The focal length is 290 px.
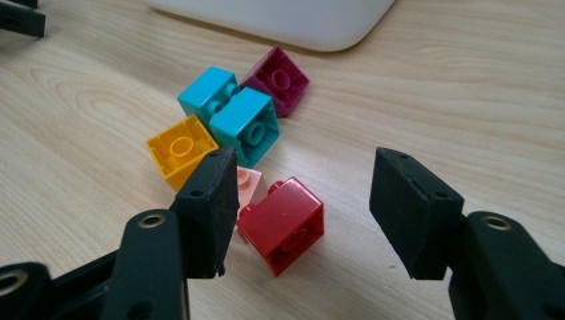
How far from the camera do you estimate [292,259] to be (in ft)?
0.437

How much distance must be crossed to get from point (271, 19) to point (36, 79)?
8.51 inches

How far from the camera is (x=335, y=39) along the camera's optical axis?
0.198 meters

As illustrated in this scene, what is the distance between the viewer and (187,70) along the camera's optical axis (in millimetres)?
232

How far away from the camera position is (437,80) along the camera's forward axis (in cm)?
18.9

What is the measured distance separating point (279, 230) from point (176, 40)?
219 millimetres

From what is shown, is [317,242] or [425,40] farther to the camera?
[425,40]

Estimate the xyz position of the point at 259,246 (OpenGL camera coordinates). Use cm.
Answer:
(-0.9, -3.3, -11.1)

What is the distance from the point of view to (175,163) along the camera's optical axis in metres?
0.161

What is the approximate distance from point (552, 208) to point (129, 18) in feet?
1.207

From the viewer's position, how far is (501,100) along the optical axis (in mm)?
173

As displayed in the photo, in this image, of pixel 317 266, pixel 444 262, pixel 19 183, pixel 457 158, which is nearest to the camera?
pixel 444 262

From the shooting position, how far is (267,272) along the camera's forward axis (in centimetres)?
13.4

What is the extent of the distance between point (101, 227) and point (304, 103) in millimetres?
141

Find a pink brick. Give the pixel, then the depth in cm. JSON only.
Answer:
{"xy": [249, 187], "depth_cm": 13.9}

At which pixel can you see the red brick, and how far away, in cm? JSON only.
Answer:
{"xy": [284, 222], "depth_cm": 11.5}

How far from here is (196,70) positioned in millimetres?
230

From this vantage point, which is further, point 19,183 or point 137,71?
point 137,71

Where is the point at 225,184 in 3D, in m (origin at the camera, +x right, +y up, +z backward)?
(-0.017, -0.007, -0.086)
